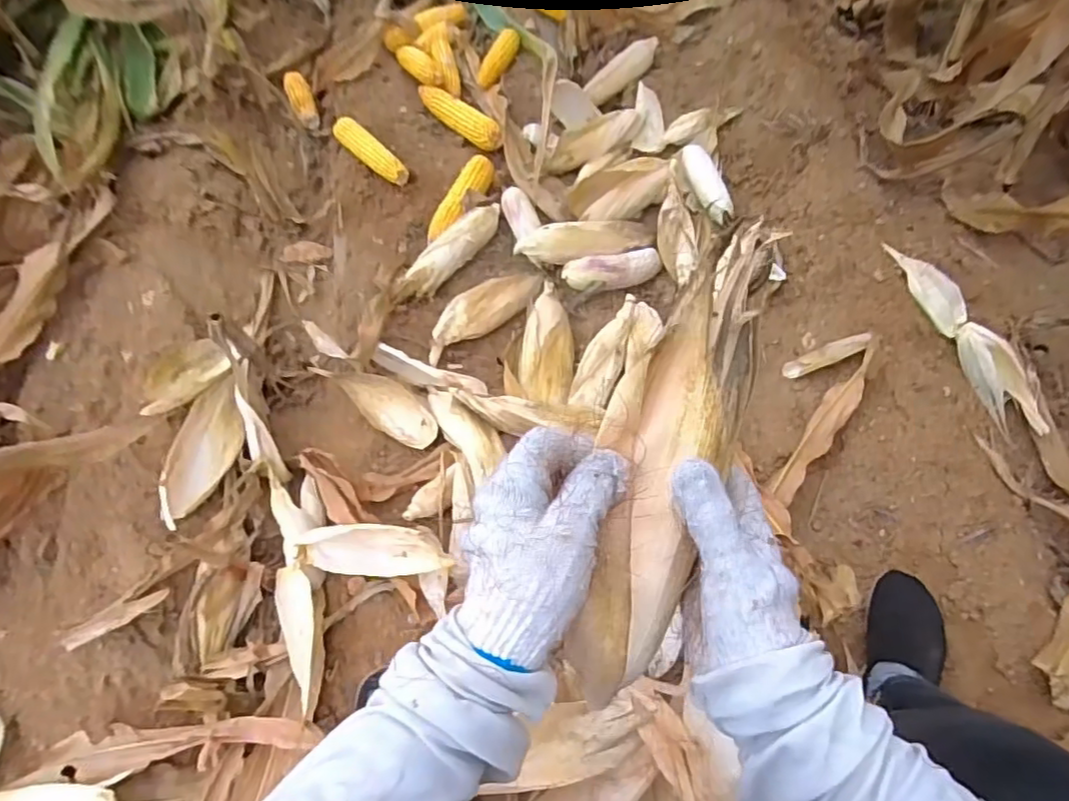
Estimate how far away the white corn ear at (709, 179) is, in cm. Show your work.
Opposite edges: (686, 145), (725, 224)
Actual span: about 16.5 cm
Apparent span = sqrt((725 - 686)^2 + (224 - 145)^2) = 88 px
Focal length: about 610 px
Distance = focal length * actual span / apparent span = 610 * 16.5 / 88 = 114.4 cm
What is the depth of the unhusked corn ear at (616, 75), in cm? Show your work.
Opposite edges: (586, 95), (658, 39)
Actual span: about 19.0 cm
Apparent span = sqrt((658 - 586)^2 + (95 - 39)^2) = 91 px
Distance = focal length * actual span / apparent span = 610 * 19.0 / 91 = 127.4 cm
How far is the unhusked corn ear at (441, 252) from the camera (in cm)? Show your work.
Opposite edges: (396, 300), (499, 206)
Actual span: about 24.8 cm
Apparent span = sqrt((499 - 396)^2 + (300 - 206)^2) = 139 px
Distance = focal length * actual span / apparent span = 610 * 24.8 / 139 = 108.8 cm
